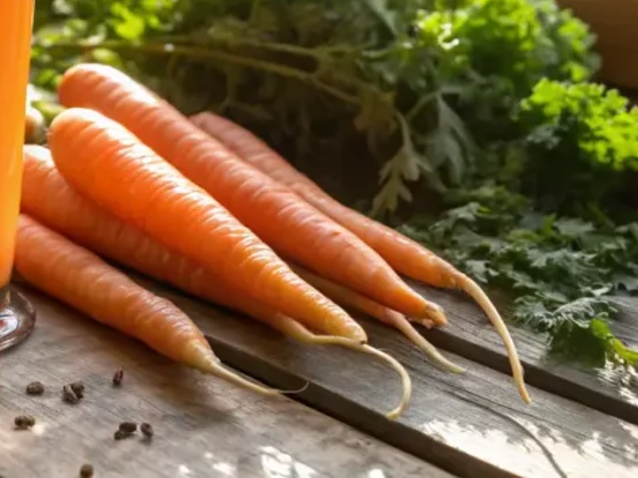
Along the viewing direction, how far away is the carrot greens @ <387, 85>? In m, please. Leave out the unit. 0.774
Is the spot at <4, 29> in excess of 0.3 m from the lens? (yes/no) Yes
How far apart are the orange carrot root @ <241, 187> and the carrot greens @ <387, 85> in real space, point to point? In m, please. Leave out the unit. 0.063
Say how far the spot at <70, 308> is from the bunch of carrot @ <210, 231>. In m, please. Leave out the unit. 0.048
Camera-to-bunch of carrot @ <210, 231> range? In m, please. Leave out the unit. 0.707
